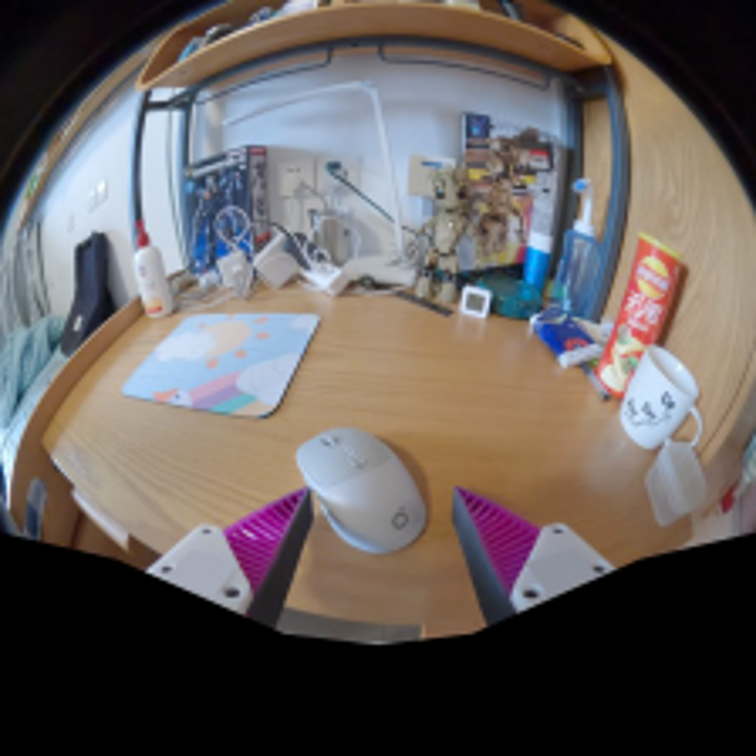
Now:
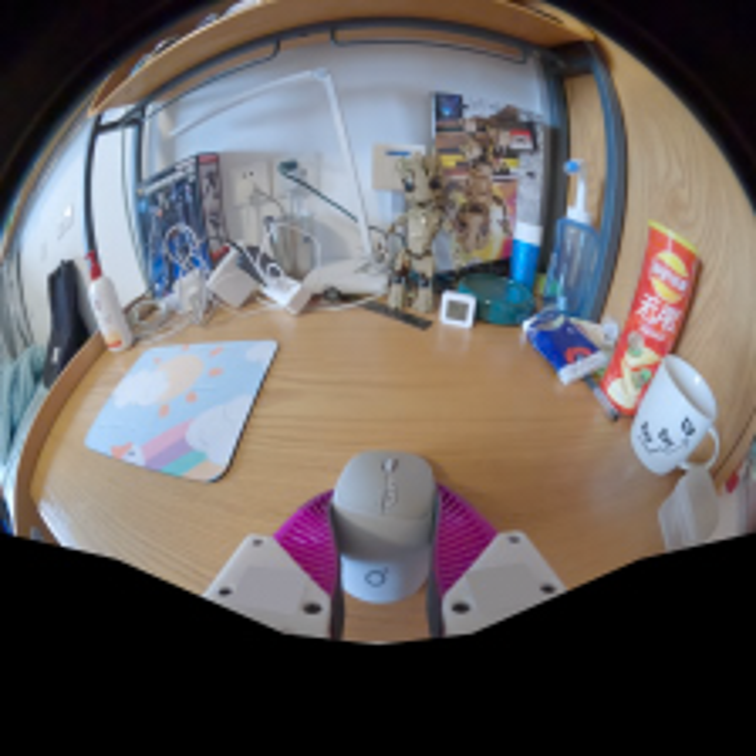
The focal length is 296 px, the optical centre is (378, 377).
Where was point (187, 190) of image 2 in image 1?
[237, 177]
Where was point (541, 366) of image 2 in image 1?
[544, 352]
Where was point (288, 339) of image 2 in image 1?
[327, 315]
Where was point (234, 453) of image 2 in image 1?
[284, 396]
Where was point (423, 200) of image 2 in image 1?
[451, 207]
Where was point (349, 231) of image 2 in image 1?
[383, 229]
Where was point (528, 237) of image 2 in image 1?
[540, 245]
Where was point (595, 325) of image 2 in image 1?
[595, 325]
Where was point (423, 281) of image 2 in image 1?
[447, 276]
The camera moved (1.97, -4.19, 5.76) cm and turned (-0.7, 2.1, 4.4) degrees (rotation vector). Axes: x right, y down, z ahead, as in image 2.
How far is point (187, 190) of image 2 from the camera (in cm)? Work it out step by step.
Match in image 1: (237, 177)
Lens distortion: too large to triangulate
Depth by eye ≈ 37.1 cm
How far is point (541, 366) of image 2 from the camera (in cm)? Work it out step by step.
Match in image 1: (544, 352)
Lens distortion: too large to triangulate
Depth by eye ≈ 31.2 cm
